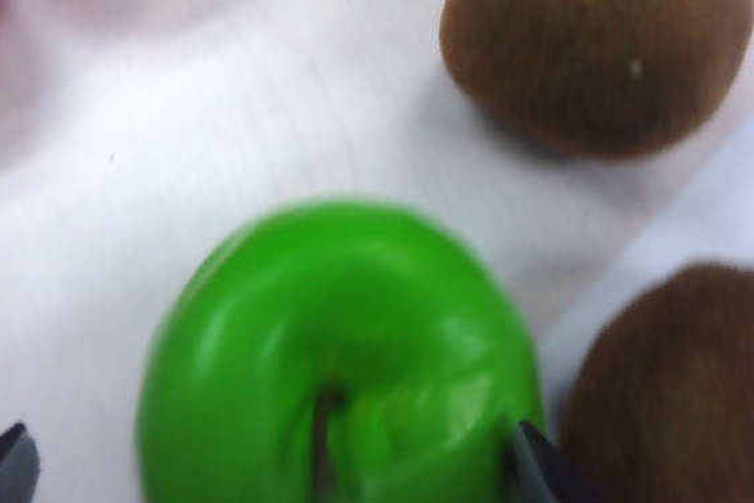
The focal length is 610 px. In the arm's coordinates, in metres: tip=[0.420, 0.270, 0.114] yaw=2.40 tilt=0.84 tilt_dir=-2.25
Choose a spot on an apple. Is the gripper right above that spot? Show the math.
Apple: pixel (343, 364)
Going straight down, the gripper lands at: (277, 429)
Error right in the image ≈ 0.011 m
Error up in the image ≈ 0.010 m
Image right, in the arm's axes = (cos(yaw), sin(yaw)) = (cos(2.40), sin(2.40)) = (-0.737, 0.675)
Image up, in the arm's axes = (-sin(yaw), cos(yaw)) = (-0.675, -0.737)
Move = error right * image right + error up * image up = 0.011 * (-0.737, 0.675) + 0.010 * (-0.675, -0.737) = (-0.015, 0.000) m
Goal = tip + move = (0.420, 0.270) + (-0.015, 0.000) = (0.405, 0.270) m
Length of the move = sqrt((-0.015)^2 + 0.000^2) = 0.015 m
Lined up (within 0.02 m)? 0.015 < 0.02, so yes
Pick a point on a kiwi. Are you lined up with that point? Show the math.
Kiwi: pixel (597, 25)
Going straight down, the gripper lands at: (277, 429)
Error right in the image ≈ 0.064 m
Error up in the image ≈ 0.083 m
Image right, in the arm's axes = (cos(yaw), sin(yaw)) = (cos(2.40), sin(2.40)) = (-0.737, 0.675)
Image up, in the arm's axes = (-sin(yaw), cos(yaw)) = (-0.675, -0.737)
Move = error right * image right + error up * image up = 0.064 * (-0.737, 0.675) + 0.083 * (-0.675, -0.737) = (-0.103, -0.018) m
Goal = tip + move = (0.420, 0.270) + (-0.103, -0.018) = (0.317, 0.252) m
Length of the move = sqrt((-0.103)^2 + (-0.018)^2) = 0.105 m
Lined up (within 0.02 m)? 0.105 >= 0.02, so no
